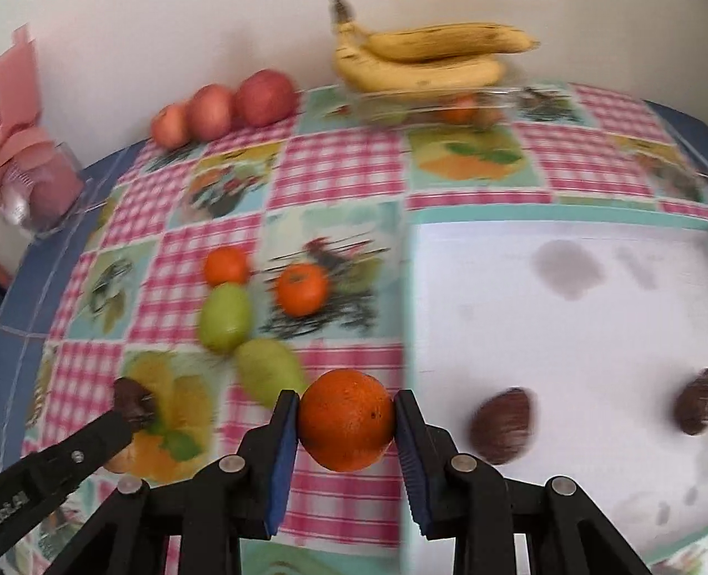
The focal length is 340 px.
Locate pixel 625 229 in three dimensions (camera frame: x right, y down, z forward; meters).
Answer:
(0.213, -0.050, 0.202)

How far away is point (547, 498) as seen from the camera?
6.2cm

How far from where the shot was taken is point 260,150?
354mm

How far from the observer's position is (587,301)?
193 mm

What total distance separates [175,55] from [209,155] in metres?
0.20

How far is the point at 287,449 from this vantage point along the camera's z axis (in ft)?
0.30

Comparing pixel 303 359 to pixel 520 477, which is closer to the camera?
pixel 520 477

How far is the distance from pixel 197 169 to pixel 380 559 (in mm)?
417

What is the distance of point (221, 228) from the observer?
297mm

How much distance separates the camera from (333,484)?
17.2cm

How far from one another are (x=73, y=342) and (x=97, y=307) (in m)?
0.05

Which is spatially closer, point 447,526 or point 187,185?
point 447,526

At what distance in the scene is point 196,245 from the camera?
0.29 m

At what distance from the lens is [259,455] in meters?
0.08

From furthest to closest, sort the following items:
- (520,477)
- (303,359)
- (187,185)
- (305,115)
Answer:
(305,115) → (187,185) → (303,359) → (520,477)

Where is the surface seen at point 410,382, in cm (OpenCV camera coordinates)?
(2.9, 4.8, 16.8)

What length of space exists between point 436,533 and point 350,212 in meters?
0.24

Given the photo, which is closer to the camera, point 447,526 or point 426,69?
point 447,526

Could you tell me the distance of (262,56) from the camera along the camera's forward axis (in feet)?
1.26

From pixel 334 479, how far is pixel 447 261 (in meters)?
0.16

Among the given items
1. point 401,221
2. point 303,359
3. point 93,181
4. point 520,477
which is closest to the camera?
point 520,477

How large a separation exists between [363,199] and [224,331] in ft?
0.49

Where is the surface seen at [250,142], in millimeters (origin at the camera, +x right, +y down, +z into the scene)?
(-123, -177, 373)
